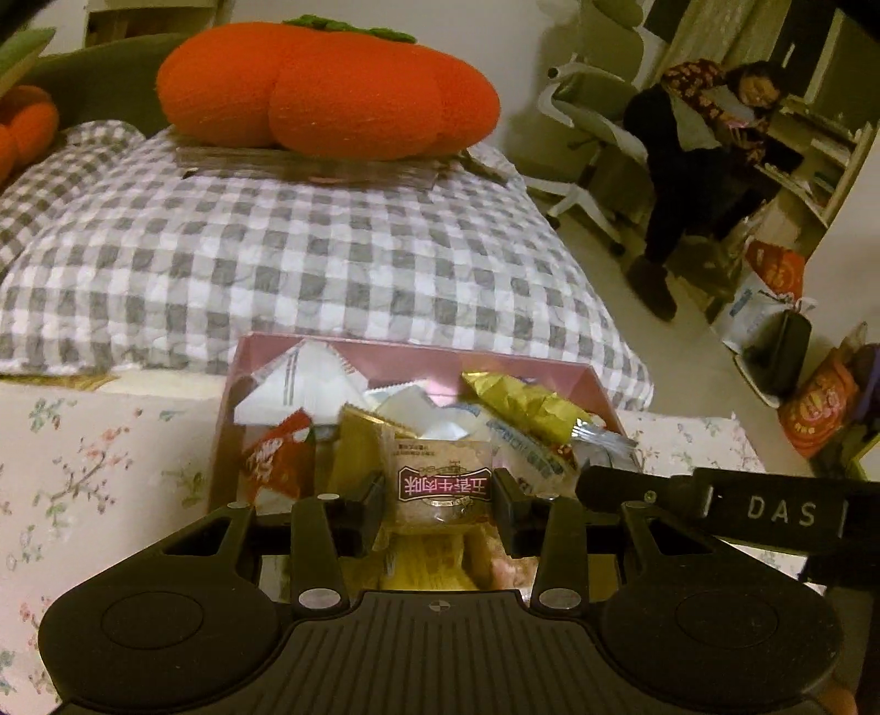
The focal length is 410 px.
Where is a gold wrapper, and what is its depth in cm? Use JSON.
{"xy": [542, 413], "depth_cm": 22.4}
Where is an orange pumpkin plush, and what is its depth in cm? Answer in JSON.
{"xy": [316, 93], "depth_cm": 23.7}
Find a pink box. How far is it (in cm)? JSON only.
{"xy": [386, 363], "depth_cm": 26.8}
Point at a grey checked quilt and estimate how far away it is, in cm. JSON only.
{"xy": [160, 264], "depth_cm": 21.4}
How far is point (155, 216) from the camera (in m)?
0.228
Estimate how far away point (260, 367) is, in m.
0.238
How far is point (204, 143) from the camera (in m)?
0.278
